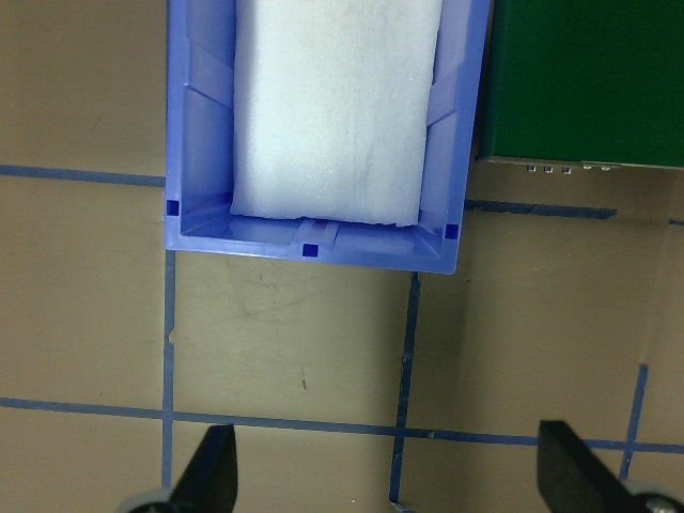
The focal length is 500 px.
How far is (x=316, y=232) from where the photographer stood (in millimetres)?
401

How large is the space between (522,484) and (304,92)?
45.0cm

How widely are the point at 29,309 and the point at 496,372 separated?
468 millimetres

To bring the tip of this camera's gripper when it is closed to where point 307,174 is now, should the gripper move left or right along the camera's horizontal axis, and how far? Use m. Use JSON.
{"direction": "left", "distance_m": 0.045}

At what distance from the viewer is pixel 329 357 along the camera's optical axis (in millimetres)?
496

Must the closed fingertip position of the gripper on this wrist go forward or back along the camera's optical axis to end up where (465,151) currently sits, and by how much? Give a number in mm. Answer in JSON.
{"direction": "forward", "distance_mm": 168}

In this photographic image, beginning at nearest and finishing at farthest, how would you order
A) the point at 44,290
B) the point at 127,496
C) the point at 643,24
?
the point at 643,24, the point at 44,290, the point at 127,496

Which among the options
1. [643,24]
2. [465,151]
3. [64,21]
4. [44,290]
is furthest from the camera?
[44,290]

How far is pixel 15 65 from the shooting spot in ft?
1.470

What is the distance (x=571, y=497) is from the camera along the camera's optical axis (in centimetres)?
12.4

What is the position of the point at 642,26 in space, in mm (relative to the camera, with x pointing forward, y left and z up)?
(376, -228, 178)

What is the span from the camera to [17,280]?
0.483m

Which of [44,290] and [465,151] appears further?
[44,290]

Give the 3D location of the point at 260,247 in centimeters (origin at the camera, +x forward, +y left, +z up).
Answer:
(33.7, 5.8, 0.8)

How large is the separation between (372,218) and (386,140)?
6.8 centimetres

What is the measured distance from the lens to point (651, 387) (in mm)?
502

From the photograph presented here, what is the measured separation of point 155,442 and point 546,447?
0.471 m

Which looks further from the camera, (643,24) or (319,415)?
(319,415)

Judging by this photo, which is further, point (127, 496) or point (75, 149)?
point (127, 496)

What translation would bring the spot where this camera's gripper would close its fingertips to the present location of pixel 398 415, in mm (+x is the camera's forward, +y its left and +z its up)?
(347, -42, -103)

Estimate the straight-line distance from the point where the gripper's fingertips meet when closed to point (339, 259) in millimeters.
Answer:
187

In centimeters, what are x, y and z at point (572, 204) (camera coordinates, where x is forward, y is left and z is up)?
(47.0, -21.6, 5.1)

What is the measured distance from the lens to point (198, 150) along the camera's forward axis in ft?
1.173

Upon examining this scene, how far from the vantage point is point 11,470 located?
0.518 meters

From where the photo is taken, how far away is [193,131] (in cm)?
34.4

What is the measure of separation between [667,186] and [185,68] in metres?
0.437

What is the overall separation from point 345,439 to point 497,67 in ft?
1.236
